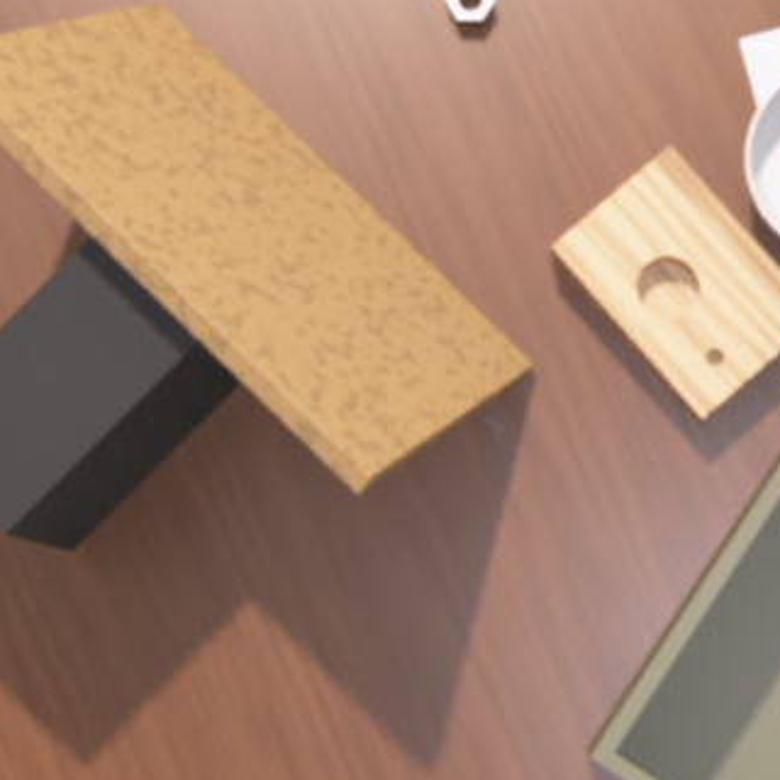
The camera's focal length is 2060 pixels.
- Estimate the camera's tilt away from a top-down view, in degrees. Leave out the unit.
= 9
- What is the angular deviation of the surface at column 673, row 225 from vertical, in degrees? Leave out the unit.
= 90
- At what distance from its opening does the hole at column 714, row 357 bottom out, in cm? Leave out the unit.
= 0.5
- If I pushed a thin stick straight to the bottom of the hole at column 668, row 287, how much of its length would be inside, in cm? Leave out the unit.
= 0.9
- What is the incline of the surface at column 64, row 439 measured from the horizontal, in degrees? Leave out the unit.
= 0
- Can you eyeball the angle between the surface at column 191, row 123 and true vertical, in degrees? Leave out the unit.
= 33
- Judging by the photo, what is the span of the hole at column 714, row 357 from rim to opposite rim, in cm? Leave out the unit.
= 0.6
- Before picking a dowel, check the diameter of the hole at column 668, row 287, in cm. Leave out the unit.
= 1.9
